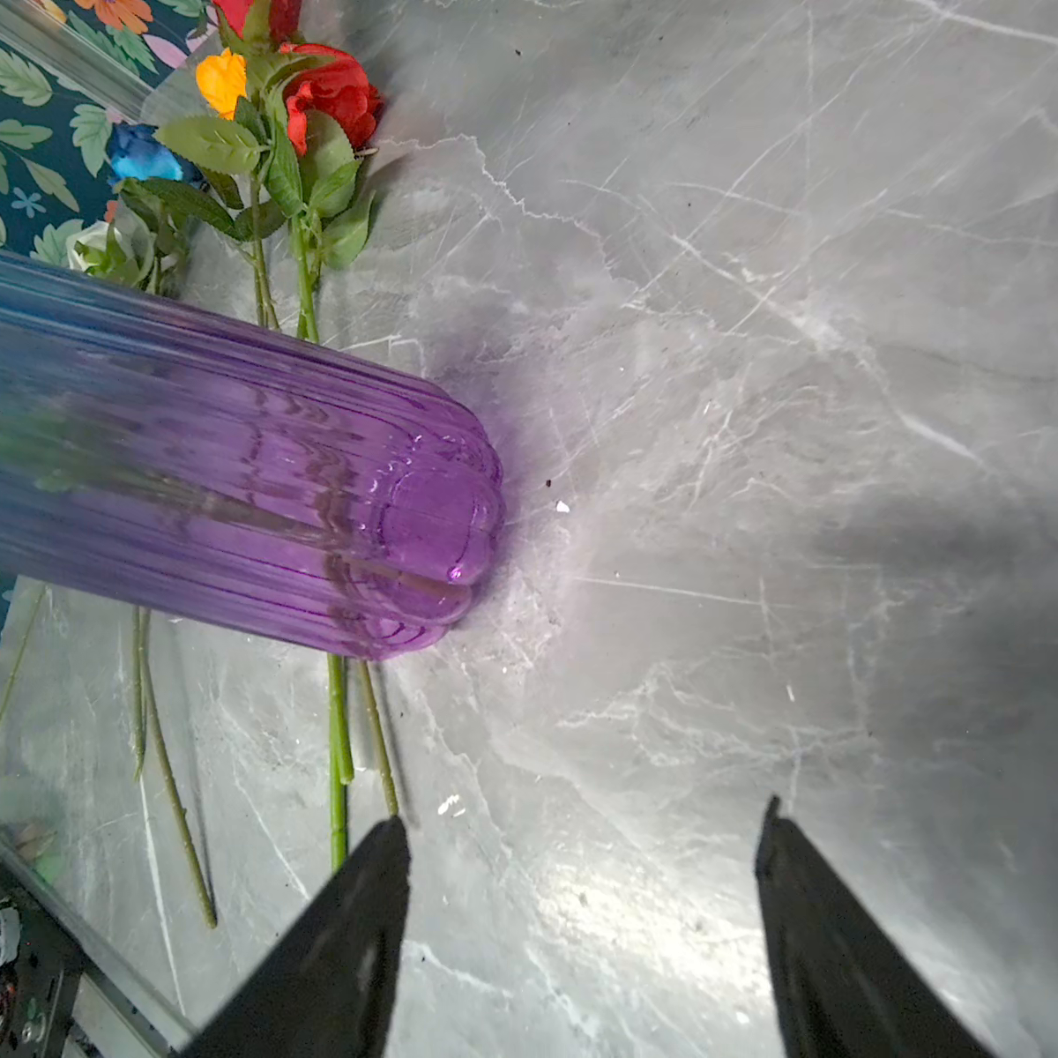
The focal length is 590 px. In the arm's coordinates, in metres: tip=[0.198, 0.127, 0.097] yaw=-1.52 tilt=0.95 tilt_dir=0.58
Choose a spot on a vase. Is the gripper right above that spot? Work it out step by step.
Vase: at (242, 494)
Going straight down, the gripper lands at: (756, 790)
Gap right in the image: about -0.114 m
Gap up in the image: about 0.079 m
Image right, in the arm's axes = (cos(yaw), sin(yaw)) = (cos(-1.52), sin(-1.52)) = (0.051, -0.999)
Image up, in the arm's axes = (-sin(yaw), cos(yaw)) = (0.999, 0.051)
Move = gap right * image right + gap up * image up = -0.114 * (0.051, -0.999) + 0.079 * (0.999, 0.051) = (0.073, 0.118) m
New position = tip + move = (0.198, 0.127) + (0.073, 0.118) = (0.271, 0.245) m
Distance to move = sqrt(0.073^2 + 0.118^2) = 0.139 m
Lined up (within 0.02 m)? 0.139 >= 0.02, so no
